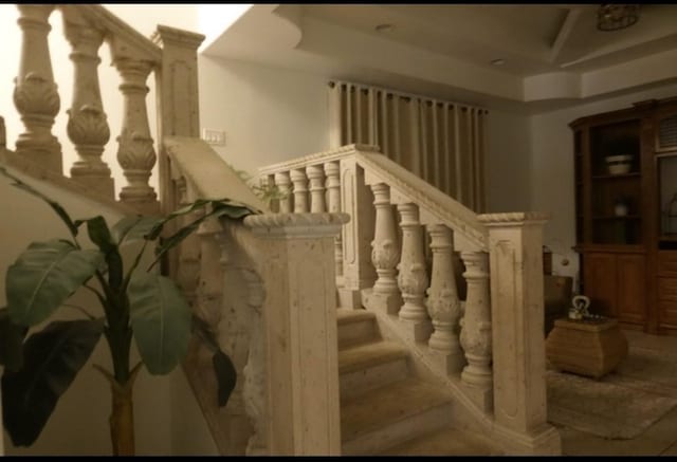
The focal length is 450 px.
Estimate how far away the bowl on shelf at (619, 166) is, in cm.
458.2
